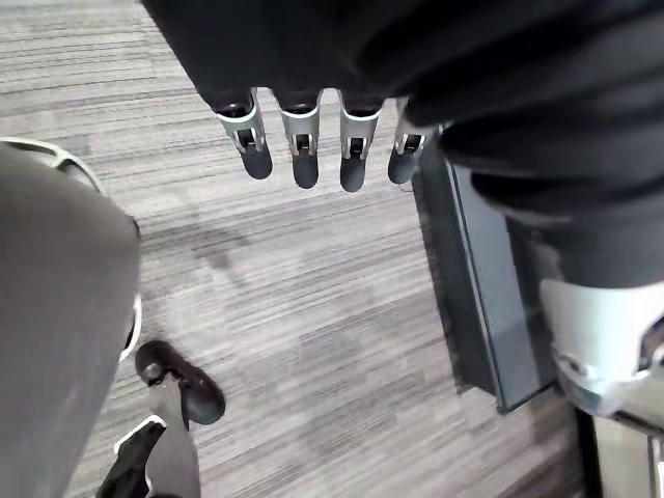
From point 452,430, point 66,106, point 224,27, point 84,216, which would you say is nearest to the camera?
point 224,27

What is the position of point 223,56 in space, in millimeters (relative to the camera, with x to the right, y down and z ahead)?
(-28, -47, 74)

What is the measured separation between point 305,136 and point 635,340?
5.30 inches

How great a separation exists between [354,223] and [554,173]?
1.952 feet

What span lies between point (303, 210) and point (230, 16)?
0.557m

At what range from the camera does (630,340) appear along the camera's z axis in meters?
0.091

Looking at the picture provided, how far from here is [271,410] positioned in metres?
0.607

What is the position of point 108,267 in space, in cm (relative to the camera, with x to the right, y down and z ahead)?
(-12.4, 0.5, 16.8)

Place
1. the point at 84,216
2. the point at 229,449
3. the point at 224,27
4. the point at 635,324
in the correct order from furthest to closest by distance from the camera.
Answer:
the point at 229,449, the point at 84,216, the point at 635,324, the point at 224,27

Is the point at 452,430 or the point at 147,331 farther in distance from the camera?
the point at 452,430

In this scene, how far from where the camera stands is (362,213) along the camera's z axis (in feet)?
2.175

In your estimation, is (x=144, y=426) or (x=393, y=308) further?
(x=393, y=308)

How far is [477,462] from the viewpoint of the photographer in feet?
2.597

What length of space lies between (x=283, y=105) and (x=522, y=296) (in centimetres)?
66.5

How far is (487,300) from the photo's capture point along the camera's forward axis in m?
0.609

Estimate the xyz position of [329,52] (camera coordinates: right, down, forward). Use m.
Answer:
(-0.003, -0.045, 0.070)

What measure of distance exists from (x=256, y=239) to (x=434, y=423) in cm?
58.3

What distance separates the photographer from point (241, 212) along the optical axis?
57.4 cm

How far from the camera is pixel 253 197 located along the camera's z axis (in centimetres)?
58.1

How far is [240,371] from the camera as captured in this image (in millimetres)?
583

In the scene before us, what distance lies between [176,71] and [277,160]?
21.3 cm

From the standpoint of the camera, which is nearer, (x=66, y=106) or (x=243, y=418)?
(x=66, y=106)

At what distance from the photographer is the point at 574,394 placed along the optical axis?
0.389 ft
